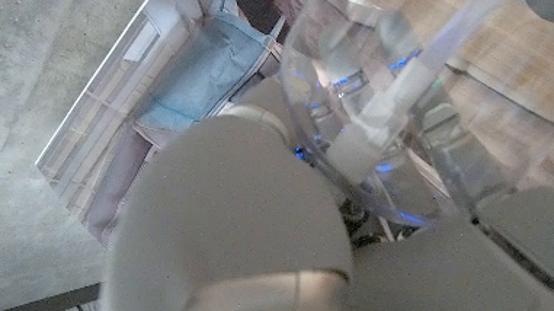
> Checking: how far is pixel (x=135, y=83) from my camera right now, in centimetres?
92.8cm
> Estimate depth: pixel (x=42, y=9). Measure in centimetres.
83.2cm
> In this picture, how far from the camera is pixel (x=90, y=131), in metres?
0.942m
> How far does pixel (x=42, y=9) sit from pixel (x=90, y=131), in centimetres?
28.4cm
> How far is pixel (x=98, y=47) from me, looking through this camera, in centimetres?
98.0cm
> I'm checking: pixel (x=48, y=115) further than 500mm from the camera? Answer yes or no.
yes
